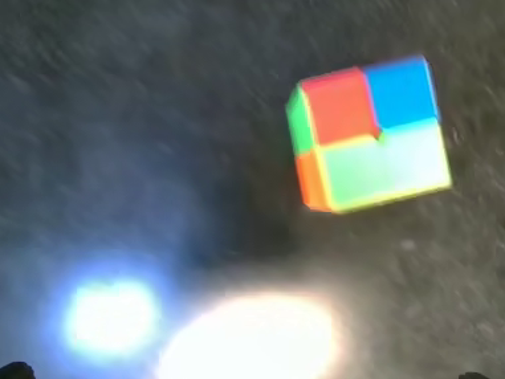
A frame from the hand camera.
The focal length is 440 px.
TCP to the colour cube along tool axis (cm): 10.0
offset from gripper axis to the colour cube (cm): right 4.4 / up 3.9
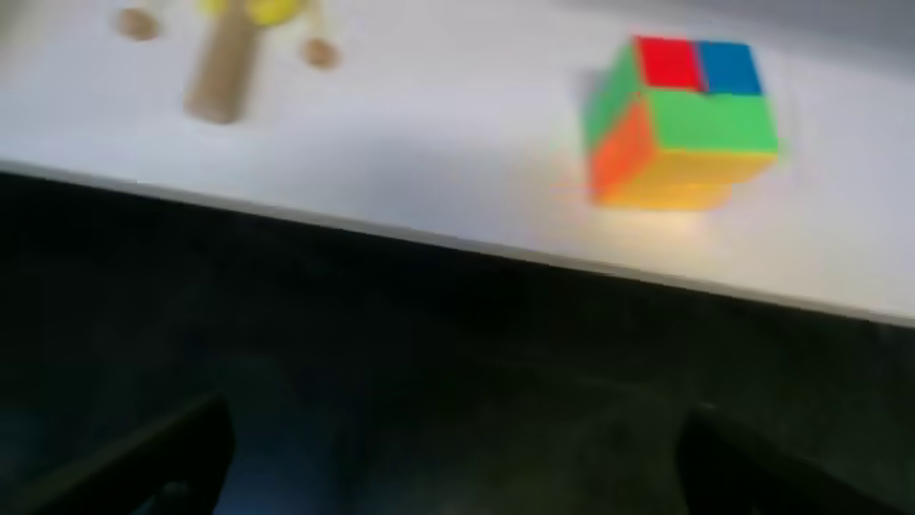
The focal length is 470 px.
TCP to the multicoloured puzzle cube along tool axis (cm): 8.3
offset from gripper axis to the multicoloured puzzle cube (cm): right 7.3 / up 3.7
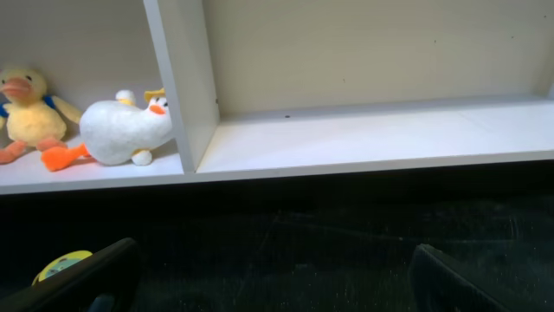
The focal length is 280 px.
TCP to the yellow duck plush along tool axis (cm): 28.6
